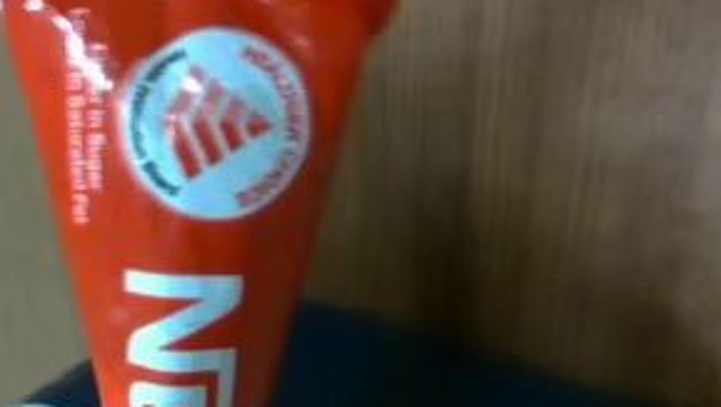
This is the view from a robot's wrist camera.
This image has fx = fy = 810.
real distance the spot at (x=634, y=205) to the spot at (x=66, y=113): 11.5 cm
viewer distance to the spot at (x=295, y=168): 6.3 cm
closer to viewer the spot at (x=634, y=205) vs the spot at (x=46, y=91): The spot at (x=46, y=91)
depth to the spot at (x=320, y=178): 6.6 cm
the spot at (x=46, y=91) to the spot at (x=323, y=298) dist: 15.3 cm
